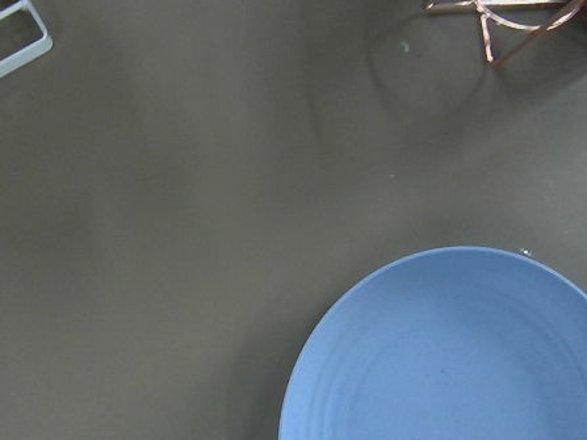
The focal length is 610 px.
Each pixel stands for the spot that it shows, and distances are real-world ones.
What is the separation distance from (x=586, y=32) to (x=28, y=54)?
37.2 cm

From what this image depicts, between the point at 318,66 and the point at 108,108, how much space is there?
5.39 inches

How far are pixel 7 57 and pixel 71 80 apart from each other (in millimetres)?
41

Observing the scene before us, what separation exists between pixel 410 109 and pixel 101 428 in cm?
27.6

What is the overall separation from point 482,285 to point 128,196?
0.745 feet

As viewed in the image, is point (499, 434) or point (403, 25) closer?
point (499, 434)

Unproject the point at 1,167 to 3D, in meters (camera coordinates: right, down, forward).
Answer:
(-0.175, -0.032, 0.365)

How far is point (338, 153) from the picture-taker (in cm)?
39.5

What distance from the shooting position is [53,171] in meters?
0.37

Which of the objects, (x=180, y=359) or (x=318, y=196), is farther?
(x=318, y=196)

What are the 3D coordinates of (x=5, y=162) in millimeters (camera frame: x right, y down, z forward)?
(-173, -35, 366)

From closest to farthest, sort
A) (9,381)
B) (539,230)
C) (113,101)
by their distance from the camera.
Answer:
(9,381) → (113,101) → (539,230)

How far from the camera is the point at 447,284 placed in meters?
0.38

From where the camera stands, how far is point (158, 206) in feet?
1.23

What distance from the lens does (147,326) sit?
364mm

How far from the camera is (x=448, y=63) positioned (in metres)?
0.41

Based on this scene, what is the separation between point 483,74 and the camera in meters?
0.42

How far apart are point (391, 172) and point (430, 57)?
0.09 m

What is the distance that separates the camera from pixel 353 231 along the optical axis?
39.1 centimetres

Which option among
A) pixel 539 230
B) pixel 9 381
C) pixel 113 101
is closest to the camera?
pixel 9 381

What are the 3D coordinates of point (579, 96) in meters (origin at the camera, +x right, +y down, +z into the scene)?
(0.197, -0.085, 0.423)

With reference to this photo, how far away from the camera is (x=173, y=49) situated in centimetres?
38.9

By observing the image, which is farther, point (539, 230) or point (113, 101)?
point (539, 230)
